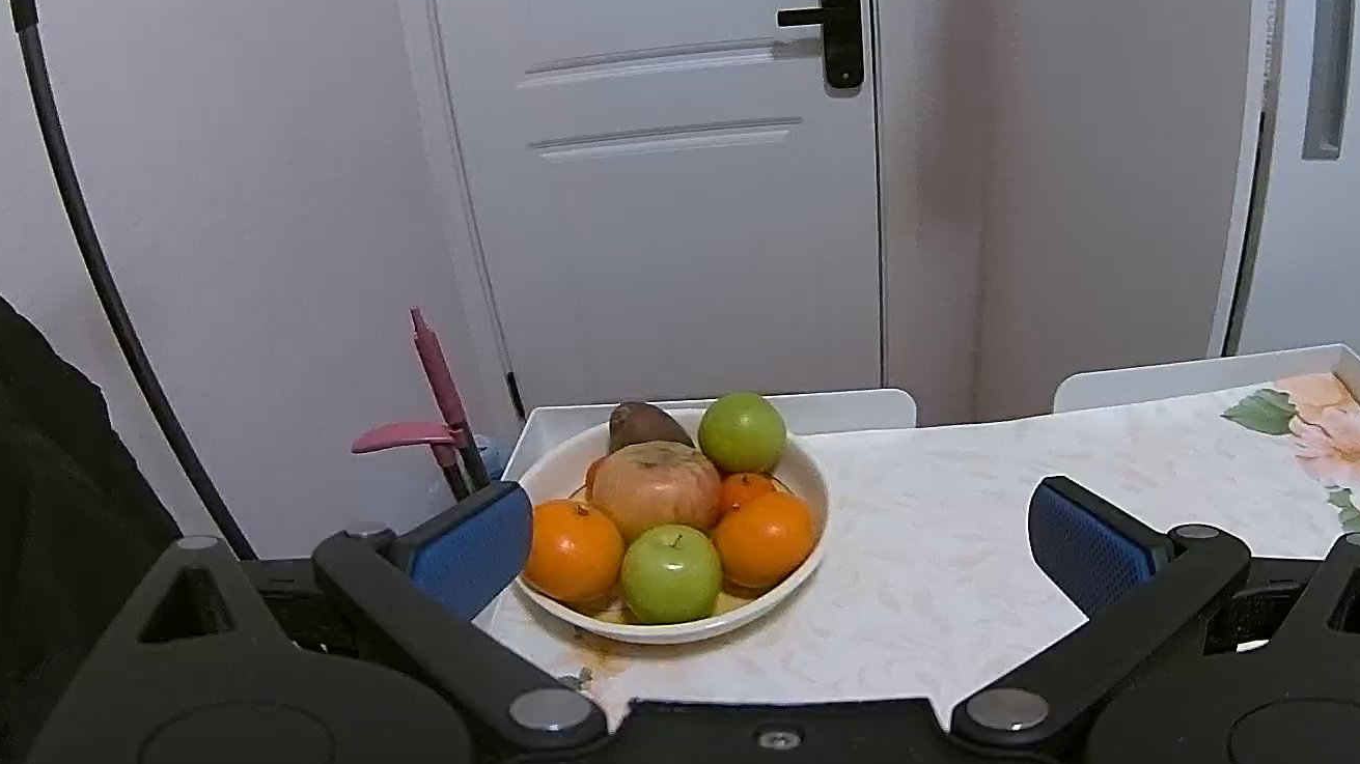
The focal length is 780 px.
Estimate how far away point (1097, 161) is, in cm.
83.1
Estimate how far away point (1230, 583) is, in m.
0.081
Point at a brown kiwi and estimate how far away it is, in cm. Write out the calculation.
Position in the image: (637, 423)
Edge pixels: (609, 428), (678, 423)
Size in the image = √((678 − 609)² + (428 − 423)²) = 69 px
True size ≈ 4.4 cm
Distance = focal length × true size ÷ size in the image = 780 × 4.4 ÷ 69 = 49.7 cm
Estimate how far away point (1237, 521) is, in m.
0.421
